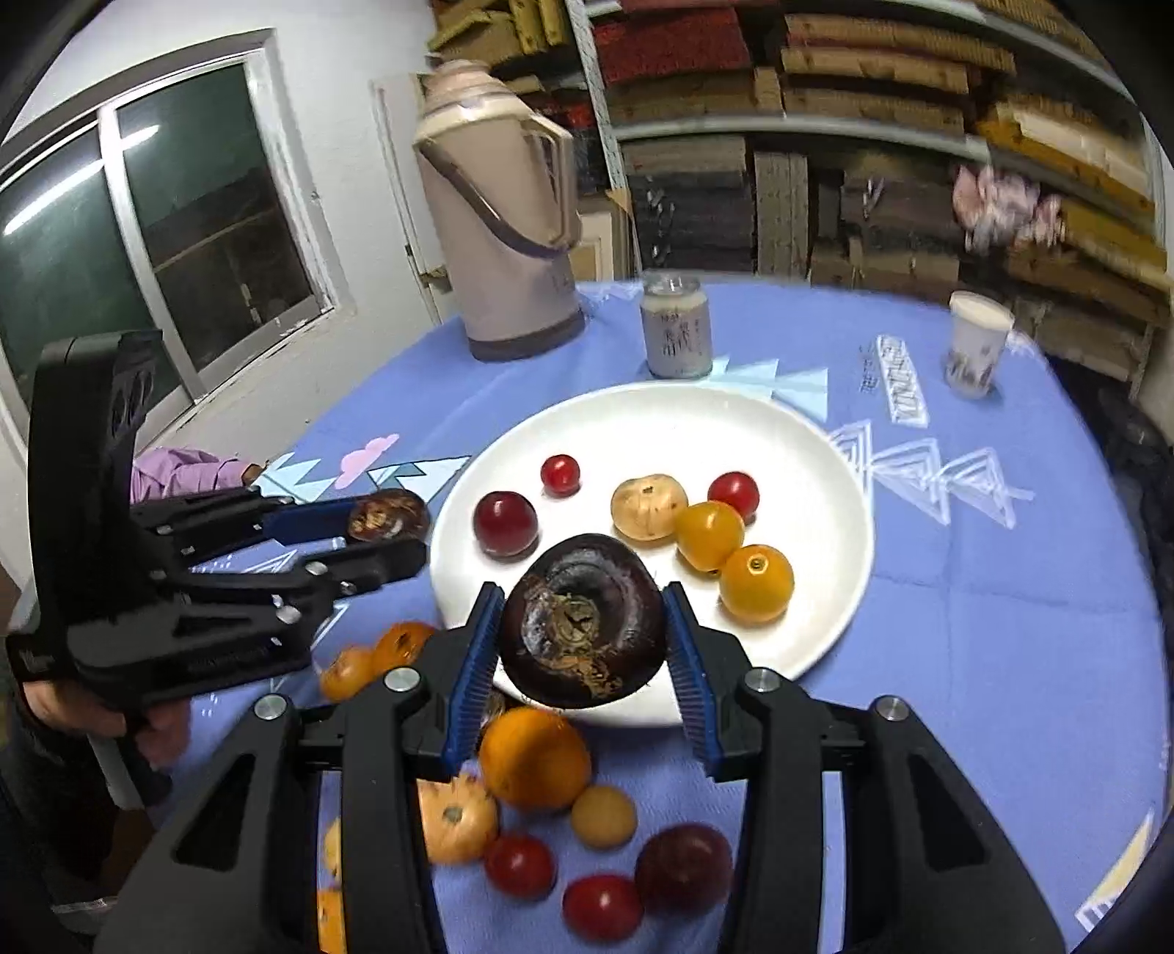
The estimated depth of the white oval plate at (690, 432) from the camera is 33.1 cm.
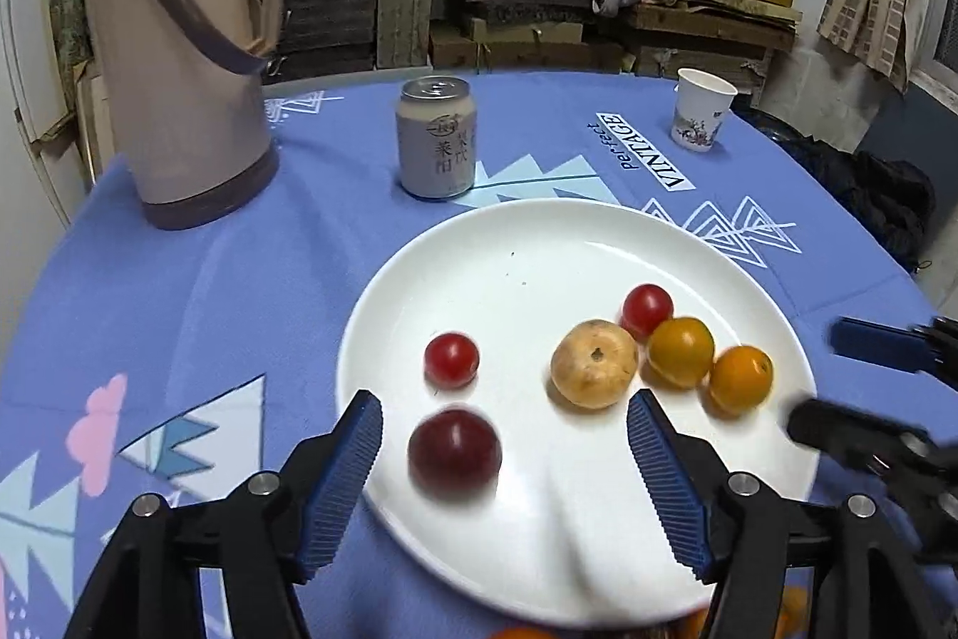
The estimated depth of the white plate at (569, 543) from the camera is 16.8 cm.
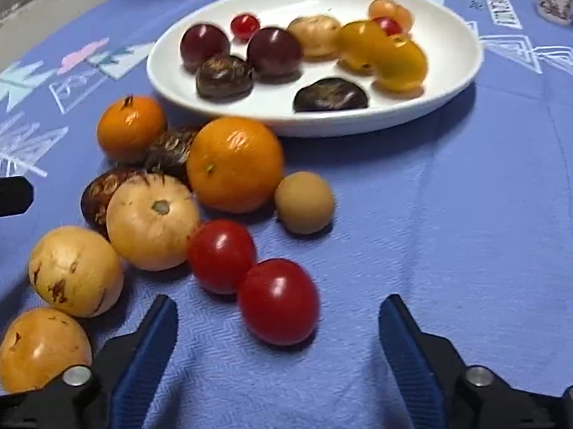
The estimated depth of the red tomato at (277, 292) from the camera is 12.8 cm.
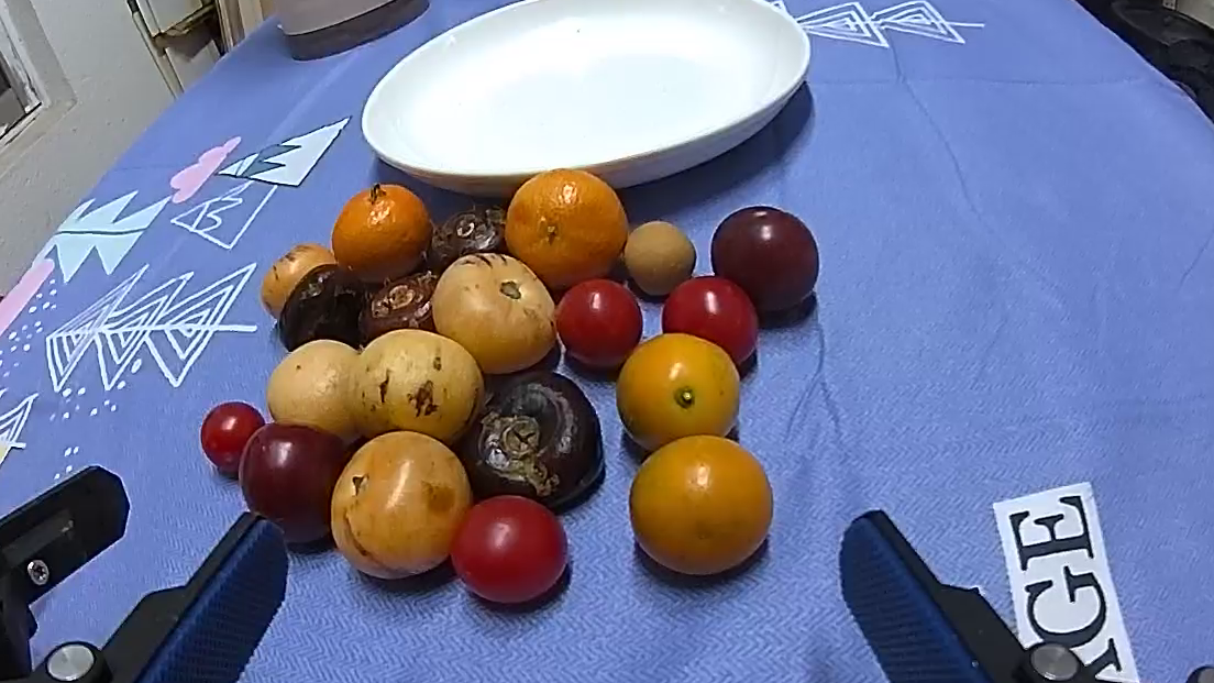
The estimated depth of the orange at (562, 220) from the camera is 24.8 cm.
